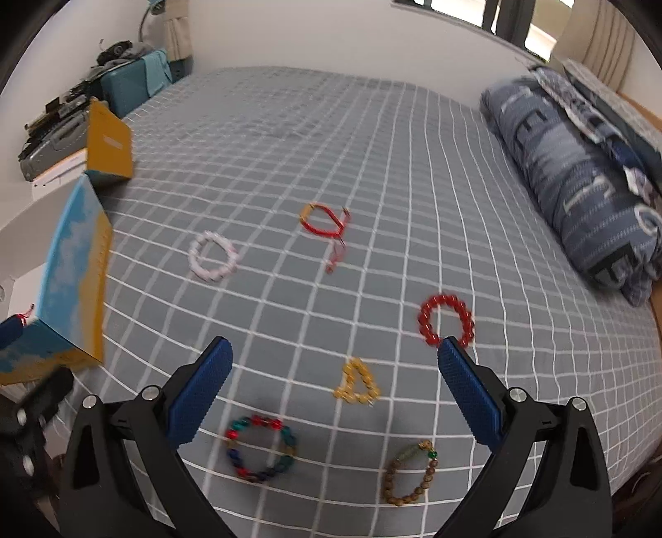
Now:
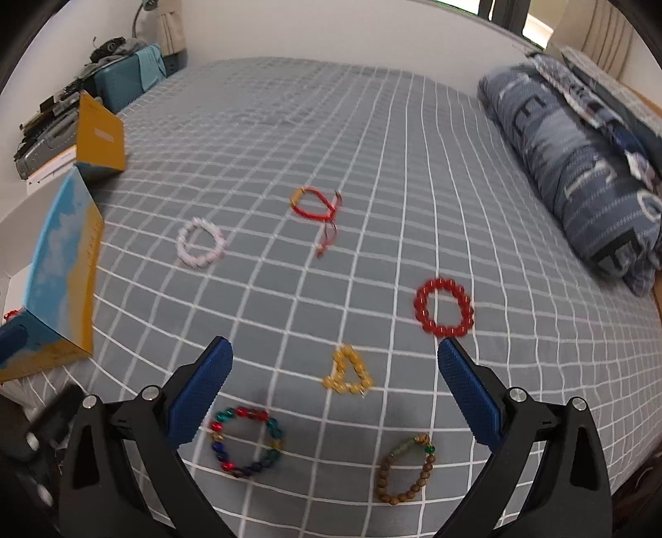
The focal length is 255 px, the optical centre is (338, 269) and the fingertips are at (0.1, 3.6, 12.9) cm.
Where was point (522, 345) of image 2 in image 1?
[520, 357]
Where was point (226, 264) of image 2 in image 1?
[239, 278]
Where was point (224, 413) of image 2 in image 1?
[239, 422]
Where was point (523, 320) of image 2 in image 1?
[521, 333]
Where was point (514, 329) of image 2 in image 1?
[512, 342]
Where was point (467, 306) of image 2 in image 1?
[468, 321]
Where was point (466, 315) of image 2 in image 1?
[467, 328]
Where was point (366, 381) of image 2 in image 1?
[373, 391]
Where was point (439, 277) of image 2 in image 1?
[442, 293]
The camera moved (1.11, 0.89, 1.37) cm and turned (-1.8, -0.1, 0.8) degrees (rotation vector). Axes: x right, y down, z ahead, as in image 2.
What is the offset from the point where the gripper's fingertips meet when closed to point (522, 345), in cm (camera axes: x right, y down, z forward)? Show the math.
Match in image 1: (520, 357)
Lens distortion: too large to triangulate
Estimated depth ≈ 23.8 cm
Right of the camera ≈ 22.2 cm
Down from the camera ≈ 9.2 cm
Offset = (right, down, depth) − fingertips = (22.2, 9.2, 23.8) − (0.1, 3.6, 12.9) = (22.1, 5.6, 10.9) cm
Between the fingers? no
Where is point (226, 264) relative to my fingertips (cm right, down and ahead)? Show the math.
Match in image 1: (239, 278)
Lens distortion: too large to triangulate
Estimated depth ≈ 26.2 cm
Right of the camera ≈ -12.3 cm
Down from the camera ≈ -0.6 cm
Offset = (right, down, depth) − fingertips = (-12.3, -0.6, 26.2) − (0.1, 3.6, 12.9) = (-12.4, -4.2, 13.3) cm
Between the fingers? no
